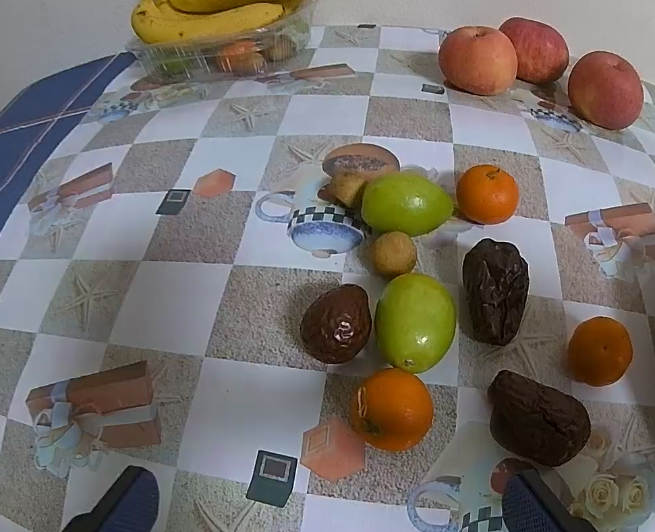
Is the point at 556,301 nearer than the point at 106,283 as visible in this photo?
Yes

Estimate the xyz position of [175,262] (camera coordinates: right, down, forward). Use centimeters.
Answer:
(-9.6, -0.5, 25.1)

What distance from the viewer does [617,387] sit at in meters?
0.183

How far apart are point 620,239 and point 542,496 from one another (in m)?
0.237

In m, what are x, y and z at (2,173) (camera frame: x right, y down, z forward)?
(-0.368, -0.129, 0.363)

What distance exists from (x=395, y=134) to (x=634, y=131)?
0.871 ft

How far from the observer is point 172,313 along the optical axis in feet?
0.750

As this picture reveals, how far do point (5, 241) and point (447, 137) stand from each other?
0.380 meters

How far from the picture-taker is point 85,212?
0.290m

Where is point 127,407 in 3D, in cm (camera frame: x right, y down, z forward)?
(-10.8, 7.2, 19.5)

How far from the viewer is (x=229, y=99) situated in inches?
14.01

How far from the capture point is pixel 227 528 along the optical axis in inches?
6.17

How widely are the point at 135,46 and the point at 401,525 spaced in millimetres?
473

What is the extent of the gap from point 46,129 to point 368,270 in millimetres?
434

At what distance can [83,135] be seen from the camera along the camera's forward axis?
0.364m

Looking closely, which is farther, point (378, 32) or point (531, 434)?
point (378, 32)

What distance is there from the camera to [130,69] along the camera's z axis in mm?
450

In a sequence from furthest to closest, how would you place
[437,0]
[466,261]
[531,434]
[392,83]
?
[437,0], [392,83], [466,261], [531,434]

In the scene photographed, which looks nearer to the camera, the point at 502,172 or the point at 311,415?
the point at 311,415

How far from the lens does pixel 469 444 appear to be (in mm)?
173

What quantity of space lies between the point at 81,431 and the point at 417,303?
0.627ft

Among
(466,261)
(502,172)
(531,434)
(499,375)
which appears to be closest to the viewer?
(531,434)

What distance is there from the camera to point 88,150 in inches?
13.49
